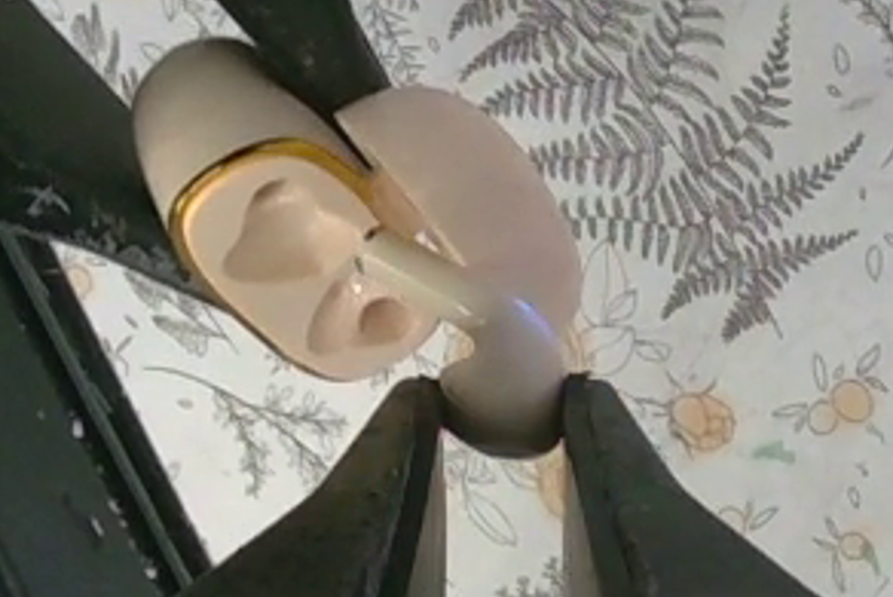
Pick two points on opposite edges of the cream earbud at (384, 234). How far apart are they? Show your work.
True size ≈ 5.7 cm
Opposite edges: (137, 122), (571, 319)
Size in pixels = √((571 − 137)² + (319 − 122)²) = 477 px
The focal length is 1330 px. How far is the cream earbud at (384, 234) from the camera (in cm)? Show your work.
Distance from the camera = focal length × true size ÷ size in pixels = 1330 × 5.7 ÷ 477 = 15.9 cm
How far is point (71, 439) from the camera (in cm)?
40.9
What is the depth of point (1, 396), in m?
0.410
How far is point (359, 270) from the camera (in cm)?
16.9
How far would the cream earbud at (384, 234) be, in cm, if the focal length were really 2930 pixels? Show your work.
Distance from the camera = focal length × true size ÷ size in pixels = 2930 × 5.7 ÷ 477 = 35.0 cm
